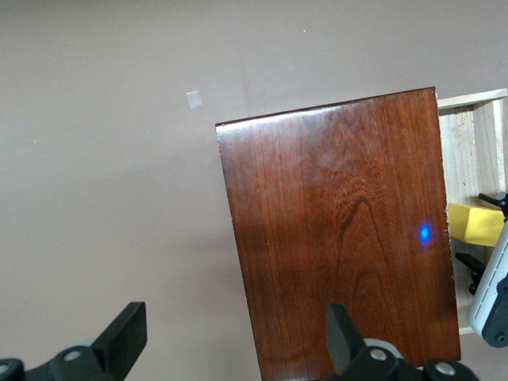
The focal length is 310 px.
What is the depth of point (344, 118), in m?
0.352
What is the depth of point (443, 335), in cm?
38.1
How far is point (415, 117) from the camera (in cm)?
35.0
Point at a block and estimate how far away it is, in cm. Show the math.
Position in the image: (475, 225)
Edges: (472, 244), (477, 206)
Size in the image = sqrt((477 - 472)**2 + (244 - 206)**2) = 38 px
Actual size ~ 5.1 cm
Distance = focal length * actual size / size in the image = 310 * 5.1 / 38 = 41.6 cm
